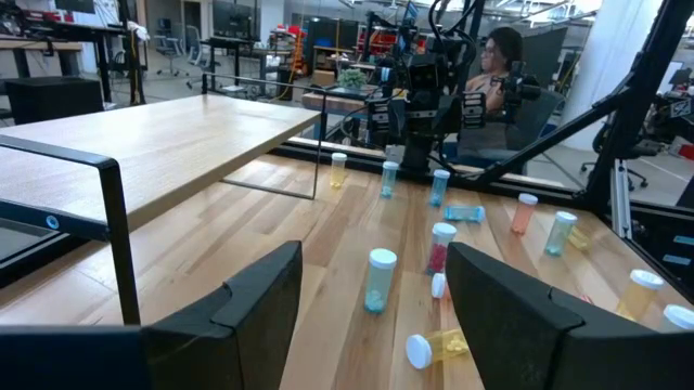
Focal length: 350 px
**Question:** Estimate how far from the lens point (343, 89) is. Measure in mm. No need to be exact.
**Answer:** 1962mm

**Question:** need distance point (300, 184) to point (474, 246)
Measure in mm. No need to be exact.
**Answer:** 318mm

**Question:** Would you say point (591, 140) or point (54, 129) is farther from the camera?
**Answer:** Point (591, 140)

**Question:** Estimate, in the real 3D scene, the distance from point (290, 63) to point (591, 140). Measure in mm. No need to be exact.
**Answer:** 4127mm

